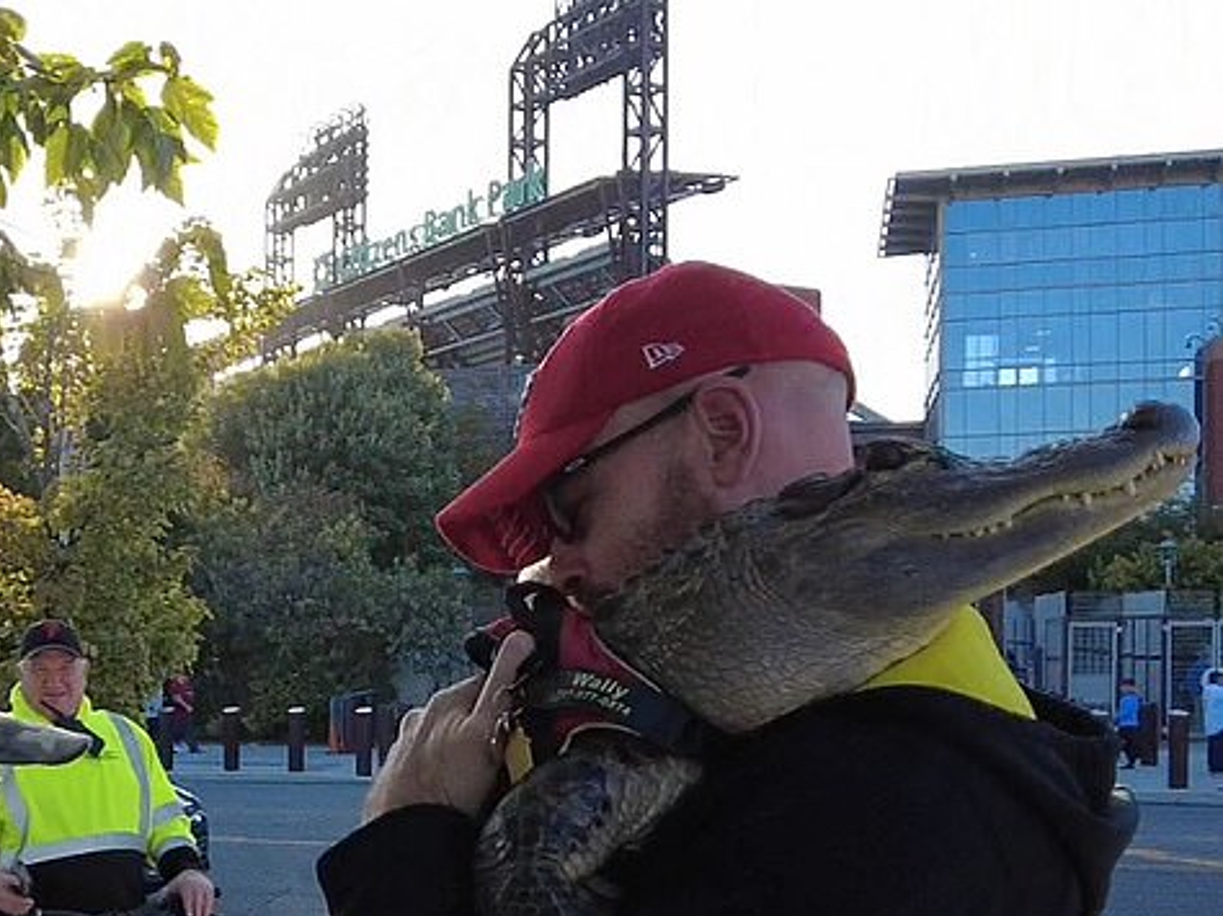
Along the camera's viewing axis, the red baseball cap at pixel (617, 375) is 1.3 m out.
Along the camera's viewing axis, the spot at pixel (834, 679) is 1.2 m out.
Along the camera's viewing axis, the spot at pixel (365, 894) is 1.3 m out.
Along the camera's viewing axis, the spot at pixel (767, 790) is 1.2 m out.
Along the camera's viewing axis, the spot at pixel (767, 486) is 1.3 m out.
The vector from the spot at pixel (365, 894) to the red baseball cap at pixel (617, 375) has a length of 0.3 m.
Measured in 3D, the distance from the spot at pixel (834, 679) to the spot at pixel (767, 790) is 0.1 m.
